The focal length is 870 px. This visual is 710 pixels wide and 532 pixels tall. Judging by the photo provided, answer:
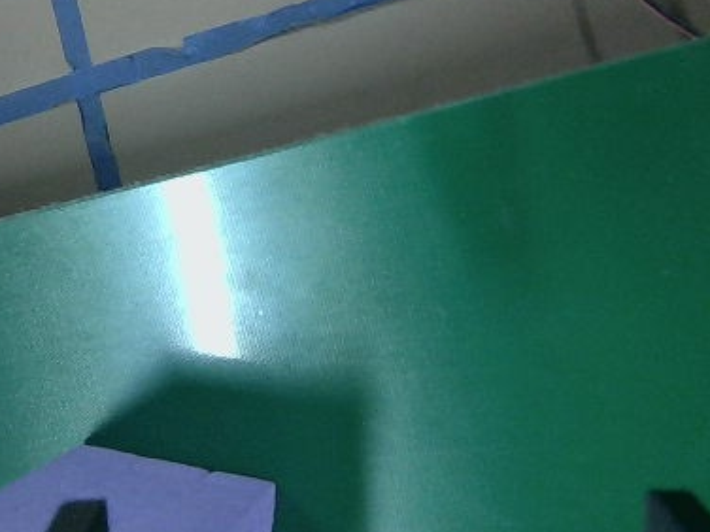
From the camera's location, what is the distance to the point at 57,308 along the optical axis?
236 mm

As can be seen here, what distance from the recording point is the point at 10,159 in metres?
0.32

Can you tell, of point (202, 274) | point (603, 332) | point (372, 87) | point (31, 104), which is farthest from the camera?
point (31, 104)

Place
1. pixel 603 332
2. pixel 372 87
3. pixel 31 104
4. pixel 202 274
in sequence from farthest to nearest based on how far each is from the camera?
pixel 31 104 → pixel 372 87 → pixel 202 274 → pixel 603 332

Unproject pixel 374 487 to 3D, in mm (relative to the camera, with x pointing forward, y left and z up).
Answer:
(220, -5, -54)

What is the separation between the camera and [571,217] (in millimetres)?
193

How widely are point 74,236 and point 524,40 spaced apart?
140 mm

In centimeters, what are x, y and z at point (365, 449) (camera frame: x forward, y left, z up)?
(21.8, -0.2, -4.5)

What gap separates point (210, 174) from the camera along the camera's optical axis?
0.705 ft

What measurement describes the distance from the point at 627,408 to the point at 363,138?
84mm

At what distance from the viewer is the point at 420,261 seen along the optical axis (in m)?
0.20

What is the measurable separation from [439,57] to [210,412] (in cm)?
12.5

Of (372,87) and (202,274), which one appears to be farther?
(372,87)

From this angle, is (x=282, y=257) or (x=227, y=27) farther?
(x=227, y=27)

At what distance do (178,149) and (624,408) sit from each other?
16.9cm

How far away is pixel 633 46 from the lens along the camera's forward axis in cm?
24.8

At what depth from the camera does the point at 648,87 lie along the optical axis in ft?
0.60

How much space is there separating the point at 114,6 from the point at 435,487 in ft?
0.63

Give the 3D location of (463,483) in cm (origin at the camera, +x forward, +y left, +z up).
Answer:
(21.3, -2.5, -5.1)

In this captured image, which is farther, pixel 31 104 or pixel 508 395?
pixel 31 104

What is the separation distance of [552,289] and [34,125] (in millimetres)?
203

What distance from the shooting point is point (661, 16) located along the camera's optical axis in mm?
228

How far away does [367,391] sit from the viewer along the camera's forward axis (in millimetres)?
215
